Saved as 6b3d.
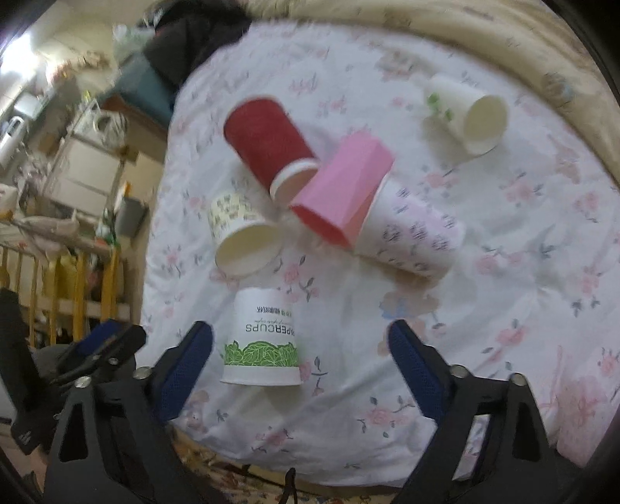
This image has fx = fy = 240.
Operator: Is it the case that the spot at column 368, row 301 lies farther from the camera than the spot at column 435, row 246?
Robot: Yes
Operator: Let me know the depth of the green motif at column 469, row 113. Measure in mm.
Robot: 139 mm
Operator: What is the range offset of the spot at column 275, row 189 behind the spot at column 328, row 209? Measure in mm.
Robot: 38 mm
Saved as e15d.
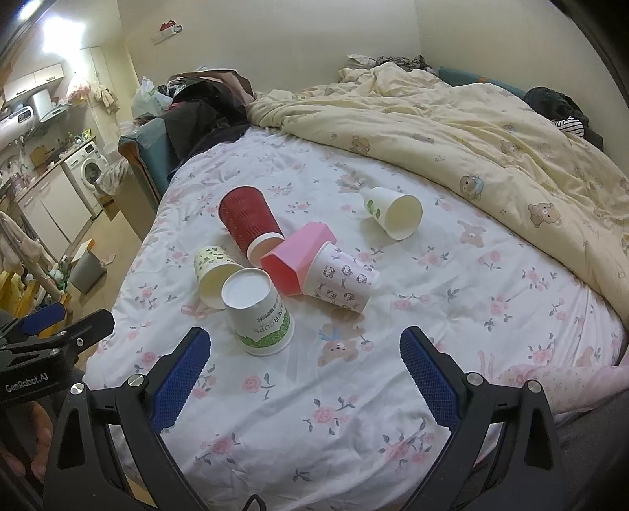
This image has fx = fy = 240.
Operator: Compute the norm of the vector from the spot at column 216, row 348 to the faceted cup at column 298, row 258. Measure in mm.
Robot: 151 mm
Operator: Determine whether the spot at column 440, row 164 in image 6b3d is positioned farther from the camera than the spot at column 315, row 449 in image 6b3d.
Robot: Yes
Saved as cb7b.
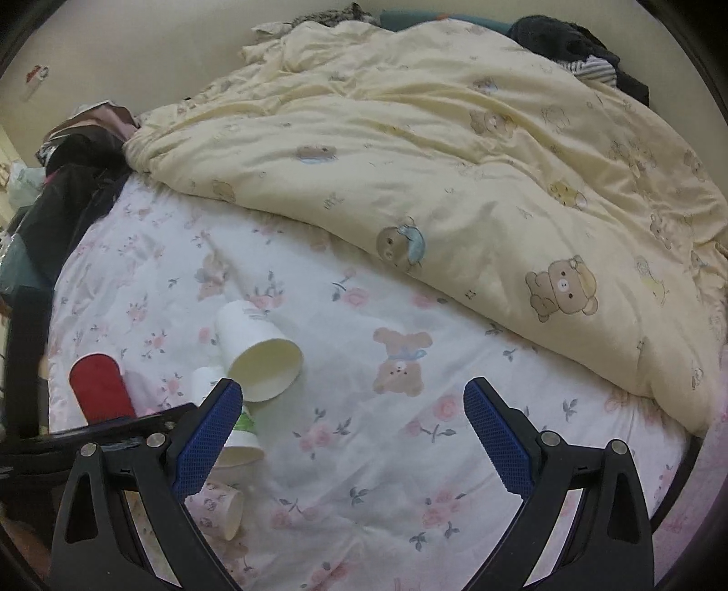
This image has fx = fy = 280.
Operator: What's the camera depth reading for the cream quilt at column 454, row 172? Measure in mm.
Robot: 274 mm
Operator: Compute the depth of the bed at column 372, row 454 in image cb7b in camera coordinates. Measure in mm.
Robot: 205 mm
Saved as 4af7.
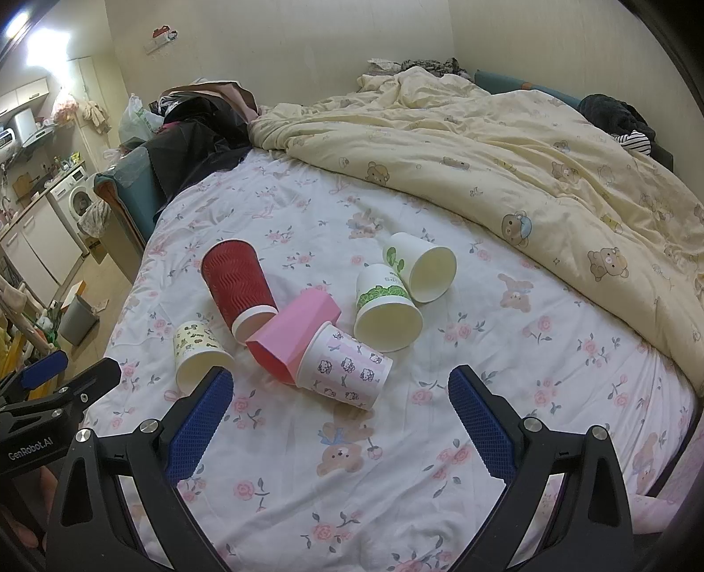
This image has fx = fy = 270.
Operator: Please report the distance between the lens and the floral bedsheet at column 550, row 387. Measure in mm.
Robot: 211 mm
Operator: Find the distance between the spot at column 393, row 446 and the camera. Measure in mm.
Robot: 209 mm
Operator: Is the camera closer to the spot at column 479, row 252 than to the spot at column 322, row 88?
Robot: Yes
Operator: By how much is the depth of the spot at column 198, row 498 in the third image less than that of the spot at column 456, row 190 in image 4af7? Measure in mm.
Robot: 227 mm
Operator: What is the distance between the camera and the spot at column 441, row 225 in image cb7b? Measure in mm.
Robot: 234 mm
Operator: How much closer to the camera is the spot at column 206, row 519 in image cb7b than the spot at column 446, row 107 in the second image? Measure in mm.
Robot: 450 mm
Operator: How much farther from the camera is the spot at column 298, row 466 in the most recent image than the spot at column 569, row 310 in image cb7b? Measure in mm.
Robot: 29 mm
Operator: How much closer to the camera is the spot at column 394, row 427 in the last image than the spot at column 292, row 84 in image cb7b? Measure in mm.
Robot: 289 mm
